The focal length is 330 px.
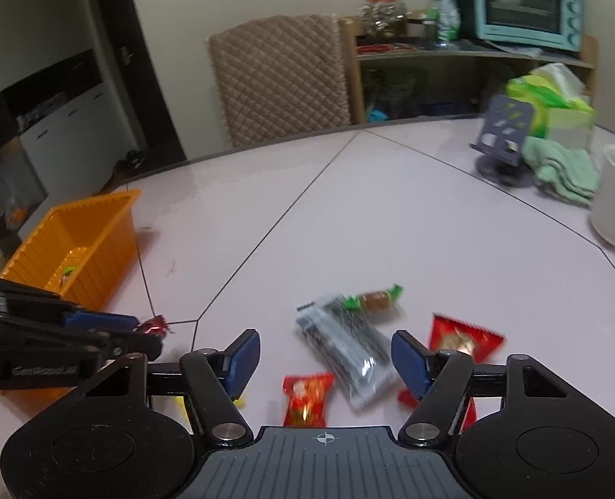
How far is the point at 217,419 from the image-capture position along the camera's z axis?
6.0 cm

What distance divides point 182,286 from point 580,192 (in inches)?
17.78

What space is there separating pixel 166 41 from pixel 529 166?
1.33 metres

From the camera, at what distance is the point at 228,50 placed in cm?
91.6

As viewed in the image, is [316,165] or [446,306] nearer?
[446,306]

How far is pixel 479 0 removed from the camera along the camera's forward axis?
69.4 cm

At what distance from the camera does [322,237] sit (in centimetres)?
32.8

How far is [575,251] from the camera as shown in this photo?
0.24 m

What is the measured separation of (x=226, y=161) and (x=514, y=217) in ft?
1.40

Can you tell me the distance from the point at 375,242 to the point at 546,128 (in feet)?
1.04

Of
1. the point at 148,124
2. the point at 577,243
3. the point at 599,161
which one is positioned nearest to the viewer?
the point at 577,243

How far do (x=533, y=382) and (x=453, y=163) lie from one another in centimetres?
37.7

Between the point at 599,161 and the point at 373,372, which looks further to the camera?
the point at 599,161

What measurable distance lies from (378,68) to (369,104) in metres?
0.23

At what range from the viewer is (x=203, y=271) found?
327mm

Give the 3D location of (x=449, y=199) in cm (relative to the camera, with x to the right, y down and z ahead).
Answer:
(15.5, -5.6, 33.6)

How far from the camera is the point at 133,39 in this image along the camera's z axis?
7.284ft

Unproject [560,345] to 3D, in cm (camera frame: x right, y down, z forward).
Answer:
(18.9, 7.2, 18.6)

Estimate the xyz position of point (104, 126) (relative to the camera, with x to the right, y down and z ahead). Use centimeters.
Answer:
(-180.2, -109.2, 237.0)

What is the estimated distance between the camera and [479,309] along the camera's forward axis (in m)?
0.23

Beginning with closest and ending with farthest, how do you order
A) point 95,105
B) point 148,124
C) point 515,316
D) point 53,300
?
point 53,300
point 515,316
point 95,105
point 148,124

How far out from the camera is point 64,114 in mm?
1863

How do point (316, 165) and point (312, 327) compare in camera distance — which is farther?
point (316, 165)
